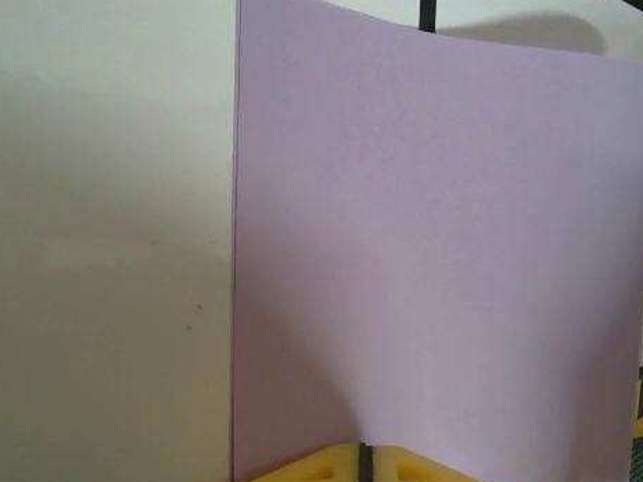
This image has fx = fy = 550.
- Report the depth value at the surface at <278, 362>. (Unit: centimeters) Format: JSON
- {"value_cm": 8.3}
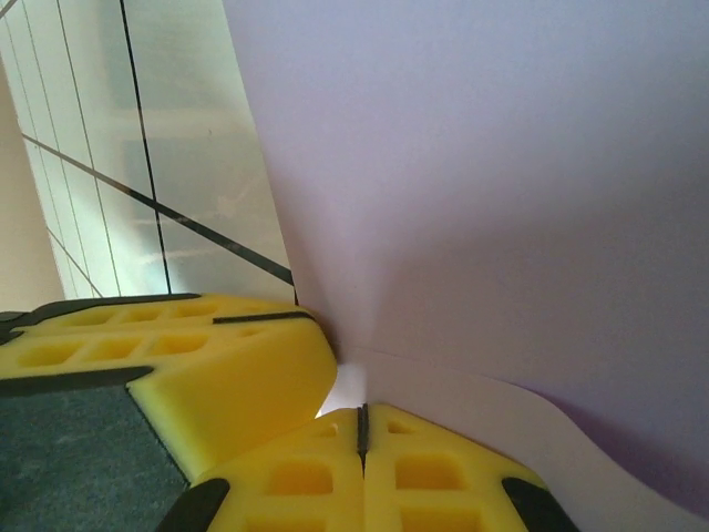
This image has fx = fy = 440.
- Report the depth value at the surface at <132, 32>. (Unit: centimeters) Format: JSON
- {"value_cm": 14.8}
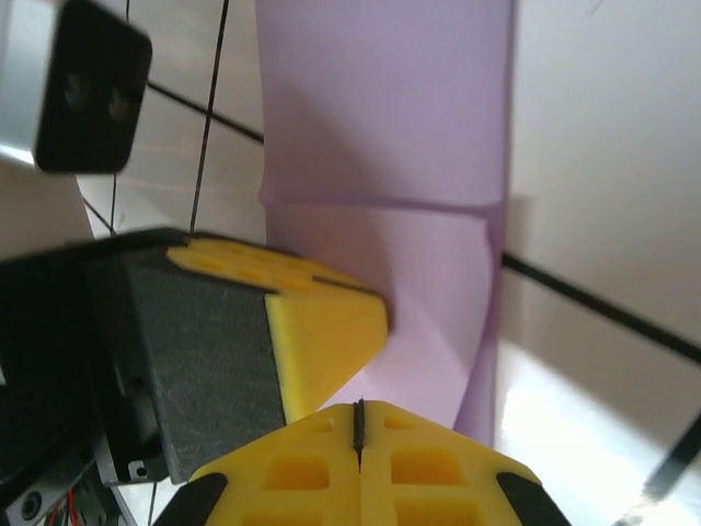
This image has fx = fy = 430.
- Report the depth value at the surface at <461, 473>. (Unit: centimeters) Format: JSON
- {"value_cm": 6.4}
